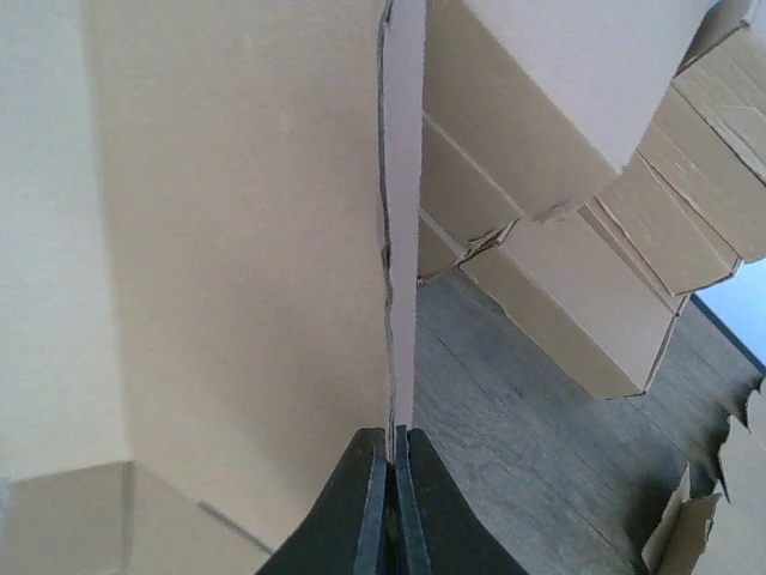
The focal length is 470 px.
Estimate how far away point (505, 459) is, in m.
0.367
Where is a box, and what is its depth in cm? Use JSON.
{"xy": [546, 90], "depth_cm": 21.7}
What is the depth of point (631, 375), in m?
0.379
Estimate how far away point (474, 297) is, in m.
0.399
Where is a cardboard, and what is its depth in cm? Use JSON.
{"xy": [559, 282], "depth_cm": 37.3}
